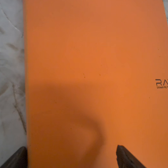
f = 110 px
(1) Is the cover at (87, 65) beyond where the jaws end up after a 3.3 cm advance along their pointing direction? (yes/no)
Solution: yes
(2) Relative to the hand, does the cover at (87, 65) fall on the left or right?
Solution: right
